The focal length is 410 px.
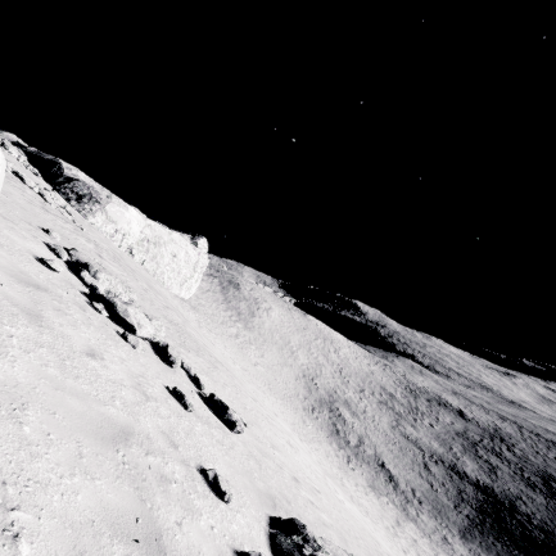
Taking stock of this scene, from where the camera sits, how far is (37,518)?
324 centimetres

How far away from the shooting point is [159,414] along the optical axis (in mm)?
7541

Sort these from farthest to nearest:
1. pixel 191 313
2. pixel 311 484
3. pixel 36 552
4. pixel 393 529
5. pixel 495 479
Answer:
pixel 495 479 > pixel 191 313 > pixel 393 529 > pixel 311 484 > pixel 36 552

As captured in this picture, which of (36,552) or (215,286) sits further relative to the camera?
(215,286)

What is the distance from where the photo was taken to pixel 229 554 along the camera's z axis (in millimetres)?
5156

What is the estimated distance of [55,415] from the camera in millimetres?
4647

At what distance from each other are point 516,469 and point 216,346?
162 ft

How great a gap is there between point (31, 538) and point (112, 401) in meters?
3.31

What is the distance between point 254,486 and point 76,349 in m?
4.36

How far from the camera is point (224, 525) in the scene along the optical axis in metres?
5.71

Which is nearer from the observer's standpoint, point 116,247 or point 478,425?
point 116,247

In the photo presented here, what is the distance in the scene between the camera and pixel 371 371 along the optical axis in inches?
3214

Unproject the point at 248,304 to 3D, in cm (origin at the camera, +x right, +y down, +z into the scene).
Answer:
(-475, 409, 6922)

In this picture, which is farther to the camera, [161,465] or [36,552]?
[161,465]

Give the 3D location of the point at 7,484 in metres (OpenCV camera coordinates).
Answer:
(-1.96, 1.47, 3.26)

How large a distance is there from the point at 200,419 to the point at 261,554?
4.56 meters

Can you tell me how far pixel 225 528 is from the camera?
5.68 m

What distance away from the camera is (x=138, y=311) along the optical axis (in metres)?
11.4

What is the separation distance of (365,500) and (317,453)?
5.40m

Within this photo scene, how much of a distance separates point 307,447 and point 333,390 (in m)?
25.4

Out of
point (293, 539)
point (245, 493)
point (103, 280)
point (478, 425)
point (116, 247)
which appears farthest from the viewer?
point (478, 425)

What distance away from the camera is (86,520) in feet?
11.9

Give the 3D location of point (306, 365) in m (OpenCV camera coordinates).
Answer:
(4.36, 12.68, 63.63)
